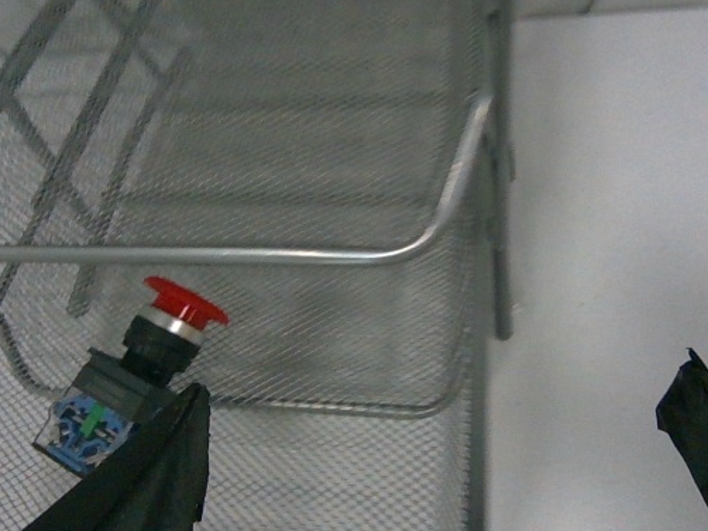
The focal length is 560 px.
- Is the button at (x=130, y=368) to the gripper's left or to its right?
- Left.
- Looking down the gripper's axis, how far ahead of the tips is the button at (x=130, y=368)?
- 10.8cm.
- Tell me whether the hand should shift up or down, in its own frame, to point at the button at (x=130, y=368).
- Down.
